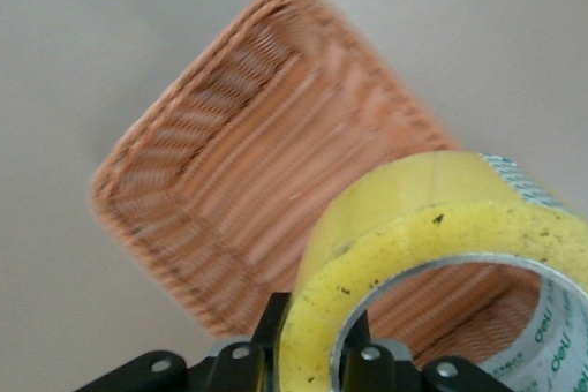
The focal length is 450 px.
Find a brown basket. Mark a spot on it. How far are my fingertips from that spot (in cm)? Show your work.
Where the fingertips would meet: at (316, 336), depth ≈ 16.4 cm
Brown basket: at (215, 188), depth ≈ 39.7 cm
Forward = object depth − fingertip depth = 39.7 − 16.4 = 23.3 cm
Right of the fingertips ≈ -10.5 cm
Down from the fingertips ≈ -4.4 cm
Straight-line distance = √(forward² + right² + down²) = √(23.3² + (-10.5)² + (-4.4)²) = 25.9 cm
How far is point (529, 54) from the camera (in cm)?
36.1
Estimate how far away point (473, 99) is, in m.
0.37
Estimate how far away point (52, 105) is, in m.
0.40
